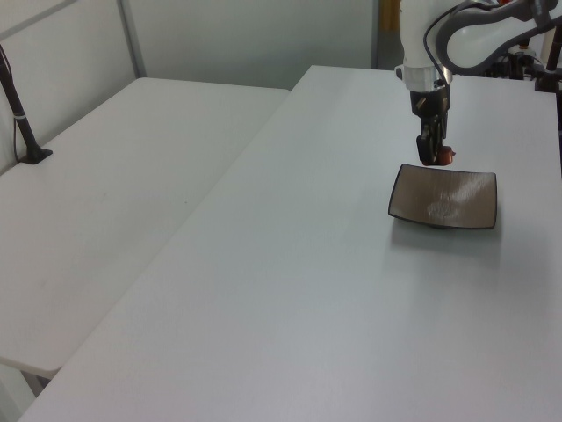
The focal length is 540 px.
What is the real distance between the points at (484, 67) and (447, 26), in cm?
9.0
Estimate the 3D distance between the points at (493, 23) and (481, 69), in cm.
7.8
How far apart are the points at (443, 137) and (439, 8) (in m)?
0.287
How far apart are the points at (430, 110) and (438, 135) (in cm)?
6.5
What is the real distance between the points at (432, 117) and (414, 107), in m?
0.042
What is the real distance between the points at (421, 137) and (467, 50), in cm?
22.8
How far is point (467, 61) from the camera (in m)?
0.870
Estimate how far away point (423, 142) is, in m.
1.057
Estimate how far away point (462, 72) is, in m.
0.895
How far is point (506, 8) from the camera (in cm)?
83.2
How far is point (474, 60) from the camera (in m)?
0.866
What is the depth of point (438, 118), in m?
1.087
